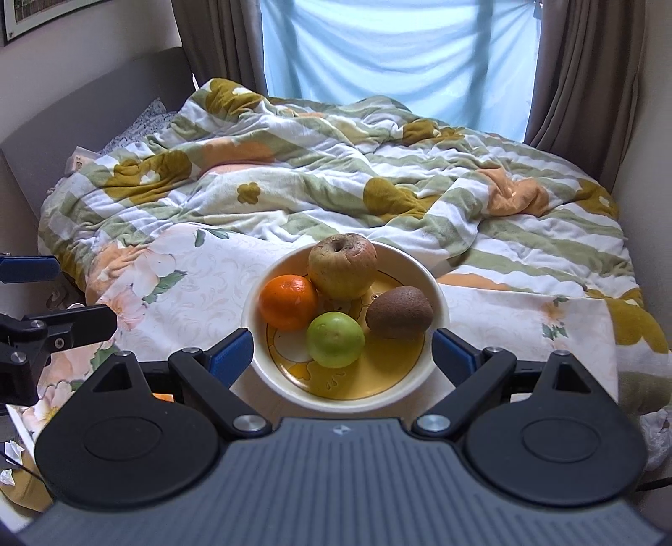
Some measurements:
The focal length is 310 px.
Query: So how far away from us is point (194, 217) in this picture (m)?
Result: 0.758 metres
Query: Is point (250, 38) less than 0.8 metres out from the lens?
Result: No
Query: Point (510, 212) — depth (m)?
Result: 0.722 metres
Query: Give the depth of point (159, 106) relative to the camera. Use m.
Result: 1.200 metres
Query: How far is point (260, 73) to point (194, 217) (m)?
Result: 0.975 metres
